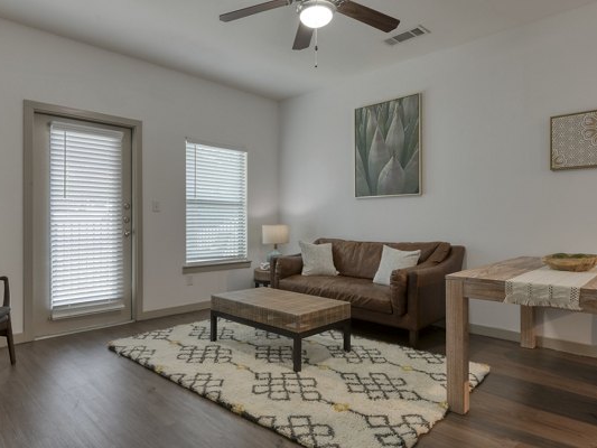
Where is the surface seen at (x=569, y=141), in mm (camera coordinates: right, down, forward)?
(2212, -672, 3157)

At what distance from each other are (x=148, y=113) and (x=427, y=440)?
159 inches

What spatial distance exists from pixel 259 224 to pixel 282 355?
106 inches

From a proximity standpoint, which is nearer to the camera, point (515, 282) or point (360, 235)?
point (515, 282)

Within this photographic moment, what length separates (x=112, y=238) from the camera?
4.12 m

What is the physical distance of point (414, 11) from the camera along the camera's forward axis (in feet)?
10.6

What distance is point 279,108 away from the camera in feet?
18.9

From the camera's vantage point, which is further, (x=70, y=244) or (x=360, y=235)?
(x=360, y=235)

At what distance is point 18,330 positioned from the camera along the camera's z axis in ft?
11.4

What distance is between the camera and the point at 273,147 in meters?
5.70

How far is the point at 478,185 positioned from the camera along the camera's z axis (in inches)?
146

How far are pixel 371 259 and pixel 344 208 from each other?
2.88ft

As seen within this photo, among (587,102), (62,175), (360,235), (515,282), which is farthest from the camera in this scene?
(360,235)

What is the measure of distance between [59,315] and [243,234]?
231 cm

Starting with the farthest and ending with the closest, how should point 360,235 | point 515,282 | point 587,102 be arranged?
1. point 360,235
2. point 587,102
3. point 515,282

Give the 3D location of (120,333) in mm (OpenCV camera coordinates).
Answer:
(-1706, 1046, 3776)

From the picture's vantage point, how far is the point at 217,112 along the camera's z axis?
499 centimetres

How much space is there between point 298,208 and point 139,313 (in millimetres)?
2403

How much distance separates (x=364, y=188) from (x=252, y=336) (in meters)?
2.17

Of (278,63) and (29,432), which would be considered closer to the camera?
(29,432)

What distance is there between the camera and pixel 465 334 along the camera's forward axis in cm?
210

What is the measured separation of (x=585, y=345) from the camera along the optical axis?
10.0 ft

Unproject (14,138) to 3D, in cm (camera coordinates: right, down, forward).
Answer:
(-248, -75, 345)
